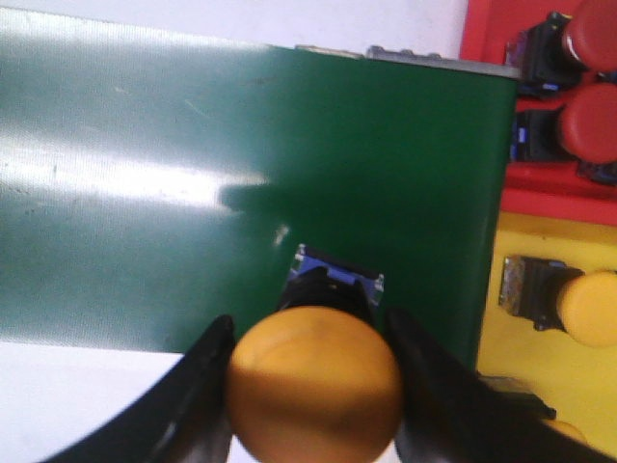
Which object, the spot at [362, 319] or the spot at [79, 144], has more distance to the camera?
spot at [79, 144]
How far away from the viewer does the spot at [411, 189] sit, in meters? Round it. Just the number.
0.22
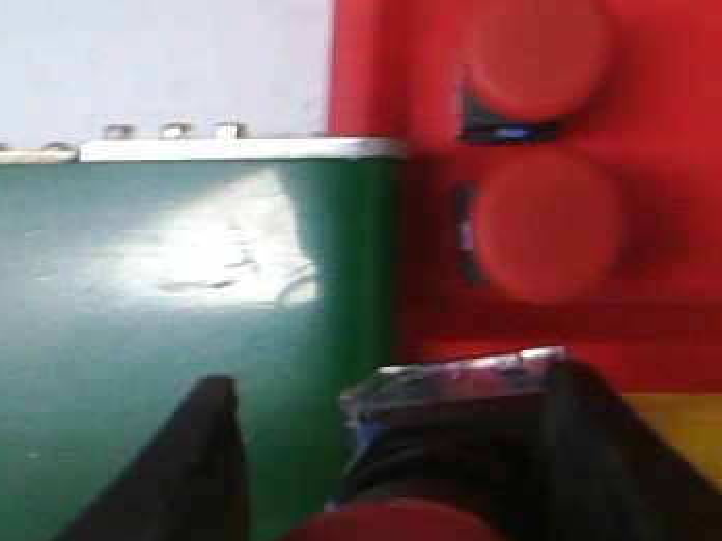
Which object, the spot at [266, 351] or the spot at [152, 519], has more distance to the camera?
spot at [266, 351]
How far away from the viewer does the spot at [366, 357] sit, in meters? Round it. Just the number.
0.25
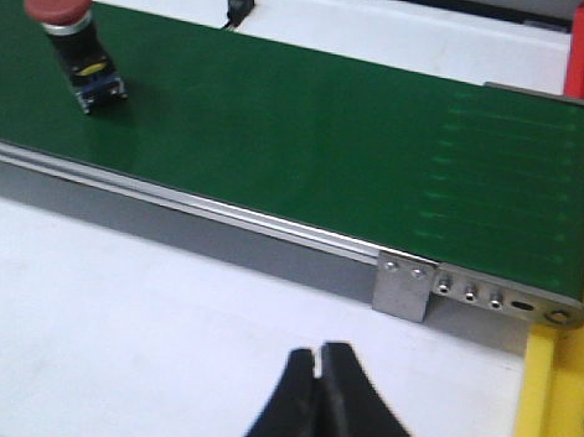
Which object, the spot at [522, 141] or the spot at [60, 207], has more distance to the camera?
spot at [60, 207]
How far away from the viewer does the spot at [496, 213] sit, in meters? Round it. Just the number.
0.35
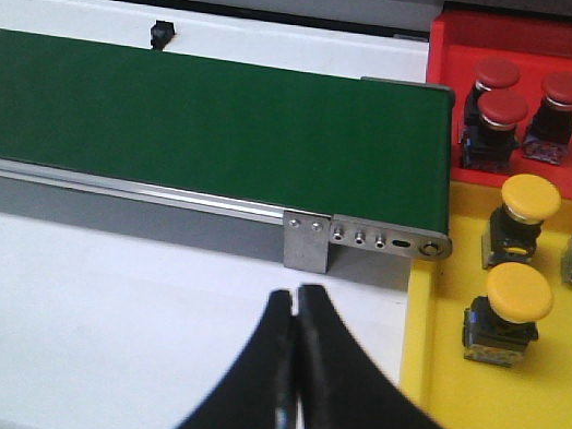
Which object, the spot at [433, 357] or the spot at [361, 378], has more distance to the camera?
spot at [433, 357]
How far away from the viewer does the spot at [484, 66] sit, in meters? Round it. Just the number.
0.45
